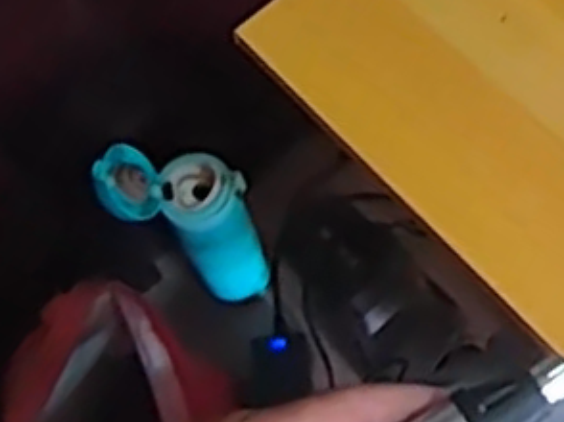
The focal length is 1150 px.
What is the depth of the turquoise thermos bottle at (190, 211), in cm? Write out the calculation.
Endpoints: (97, 158), (266, 292)
True size ≈ 18.4 cm
Size in pixels = √((266 - 97)² + (292 - 158)²) = 216 px
Distance from the camera = focal length · true size / size in pixels = 1150 · 18.4 / 216 = 98.0 cm
